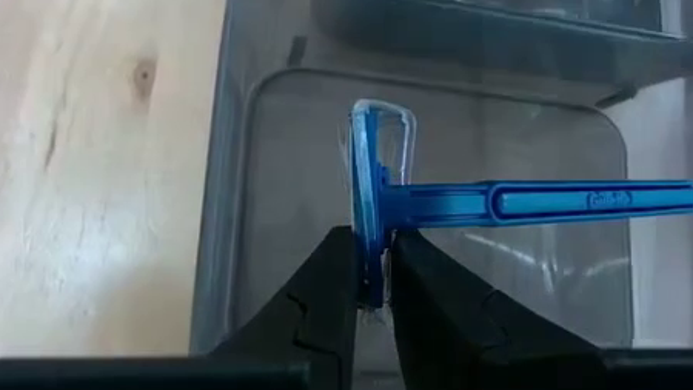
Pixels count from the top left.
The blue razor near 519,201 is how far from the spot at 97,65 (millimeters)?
160 mm
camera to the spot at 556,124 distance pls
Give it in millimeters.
230 mm
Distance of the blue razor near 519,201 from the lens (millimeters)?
114 mm
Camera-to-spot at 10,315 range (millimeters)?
171 mm
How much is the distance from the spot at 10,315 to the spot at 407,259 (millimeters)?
153 mm
